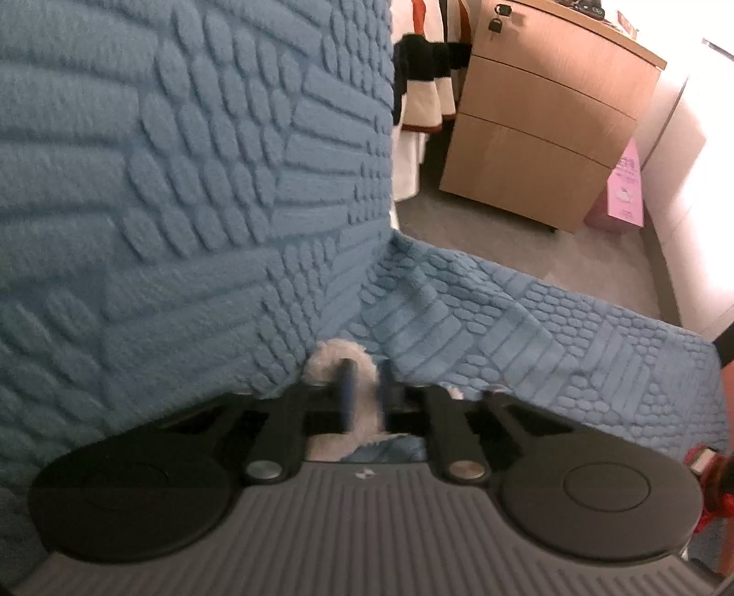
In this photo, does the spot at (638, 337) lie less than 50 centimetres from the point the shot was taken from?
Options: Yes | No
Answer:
Yes
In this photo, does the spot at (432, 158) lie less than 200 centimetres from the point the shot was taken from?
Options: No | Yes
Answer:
Yes
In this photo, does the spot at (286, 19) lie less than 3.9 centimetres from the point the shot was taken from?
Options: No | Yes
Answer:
No
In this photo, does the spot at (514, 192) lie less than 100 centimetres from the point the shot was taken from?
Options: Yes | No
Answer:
Yes
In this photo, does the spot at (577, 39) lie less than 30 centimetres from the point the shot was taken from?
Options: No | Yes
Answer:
No
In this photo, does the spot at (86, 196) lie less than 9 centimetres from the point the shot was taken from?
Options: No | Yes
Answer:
Yes
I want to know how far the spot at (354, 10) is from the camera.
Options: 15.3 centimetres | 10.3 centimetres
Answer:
10.3 centimetres
